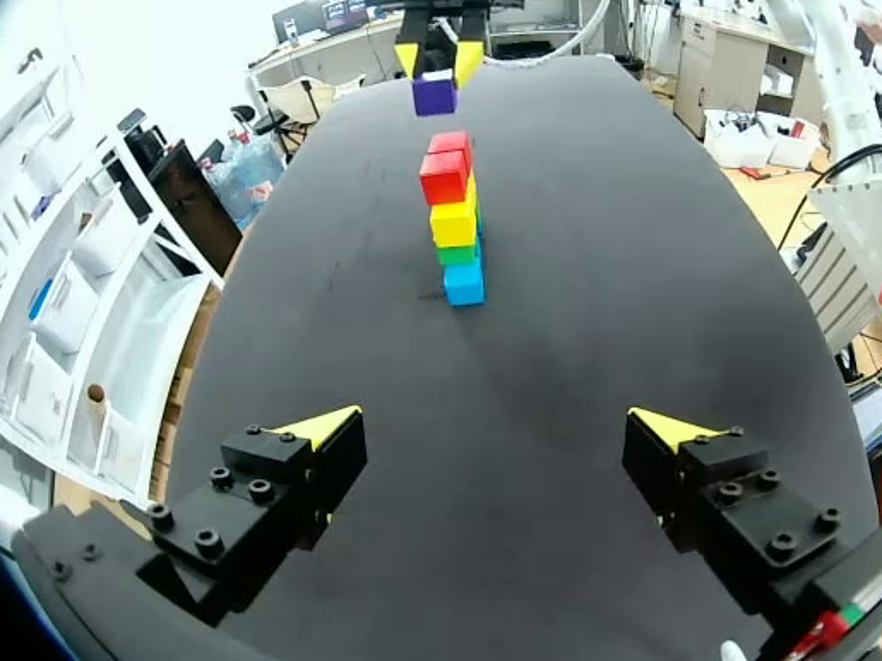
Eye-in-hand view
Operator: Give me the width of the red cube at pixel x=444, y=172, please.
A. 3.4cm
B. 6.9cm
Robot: A. 3.4cm
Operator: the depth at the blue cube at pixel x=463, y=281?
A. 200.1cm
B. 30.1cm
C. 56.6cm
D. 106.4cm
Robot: B. 30.1cm
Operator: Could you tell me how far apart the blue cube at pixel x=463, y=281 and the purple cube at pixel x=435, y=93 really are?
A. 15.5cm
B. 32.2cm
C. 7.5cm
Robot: A. 15.5cm
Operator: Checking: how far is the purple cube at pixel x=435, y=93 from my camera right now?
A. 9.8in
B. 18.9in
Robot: A. 9.8in
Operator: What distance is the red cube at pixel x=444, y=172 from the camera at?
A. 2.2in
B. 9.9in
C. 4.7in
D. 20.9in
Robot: B. 9.9in
